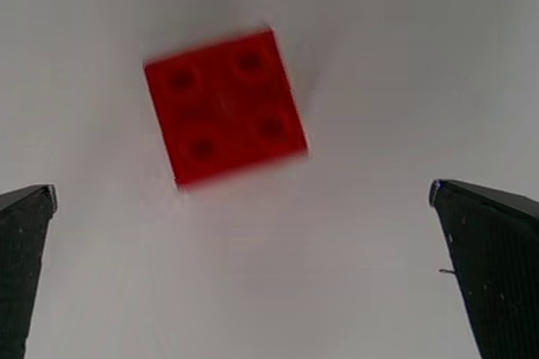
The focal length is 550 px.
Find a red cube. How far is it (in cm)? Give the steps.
Pixel: (224, 108)
Edges: (161, 126), (291, 88)
Apparent size = √((291 − 161)² + (126 − 88)²) = 135 px
Real size ≈ 3.1 cm
Depth = focal length × real size / apparent size = 550 × 3.1 / 135 = 12.6 cm
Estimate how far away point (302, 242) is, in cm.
15.1
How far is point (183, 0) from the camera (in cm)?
16.9
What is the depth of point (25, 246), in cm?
9.0
